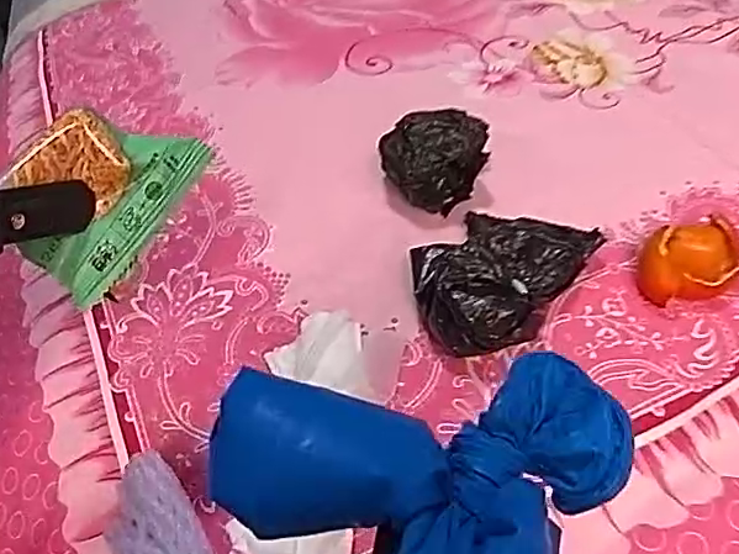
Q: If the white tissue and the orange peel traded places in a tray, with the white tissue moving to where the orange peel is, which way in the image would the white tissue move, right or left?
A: right
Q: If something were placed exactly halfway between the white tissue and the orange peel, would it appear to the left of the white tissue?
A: no
